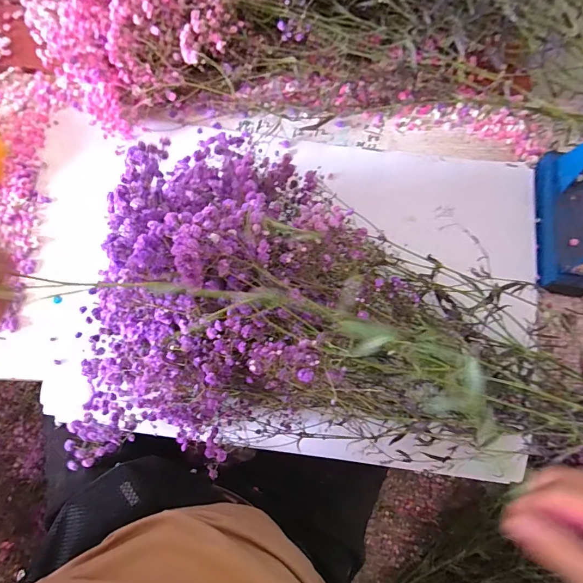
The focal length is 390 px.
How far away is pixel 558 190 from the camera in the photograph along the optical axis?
602 mm

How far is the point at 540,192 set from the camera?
24.97 inches

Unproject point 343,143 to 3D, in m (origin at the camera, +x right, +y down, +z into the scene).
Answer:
(0.073, -0.218, 0.647)

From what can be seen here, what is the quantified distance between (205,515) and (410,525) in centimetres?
87.1

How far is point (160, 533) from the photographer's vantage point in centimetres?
32.2

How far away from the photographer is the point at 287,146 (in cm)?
62.7

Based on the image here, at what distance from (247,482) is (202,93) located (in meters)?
0.575

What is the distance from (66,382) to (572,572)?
1.718ft

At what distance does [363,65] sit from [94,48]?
38.5 cm

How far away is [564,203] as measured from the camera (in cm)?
60.9

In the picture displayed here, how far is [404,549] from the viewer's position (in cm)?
97.5

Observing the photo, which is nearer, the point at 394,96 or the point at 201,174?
the point at 201,174

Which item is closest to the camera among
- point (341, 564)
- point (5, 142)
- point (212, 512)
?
point (212, 512)

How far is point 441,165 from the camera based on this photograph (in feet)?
2.114

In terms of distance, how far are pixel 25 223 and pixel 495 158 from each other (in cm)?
69.8

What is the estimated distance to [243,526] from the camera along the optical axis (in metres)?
0.350

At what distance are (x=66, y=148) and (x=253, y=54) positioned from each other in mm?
305

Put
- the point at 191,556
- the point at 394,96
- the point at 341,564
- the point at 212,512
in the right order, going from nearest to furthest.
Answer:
the point at 191,556 → the point at 212,512 → the point at 341,564 → the point at 394,96

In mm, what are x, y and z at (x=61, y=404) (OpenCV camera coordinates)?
(-296, 145, 461)

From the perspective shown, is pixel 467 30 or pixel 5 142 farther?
pixel 467 30

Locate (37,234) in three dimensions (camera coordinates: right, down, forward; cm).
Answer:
(-35.9, -7.7, 53.5)

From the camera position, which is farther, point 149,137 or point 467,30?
point 467,30

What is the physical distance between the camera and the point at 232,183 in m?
0.411
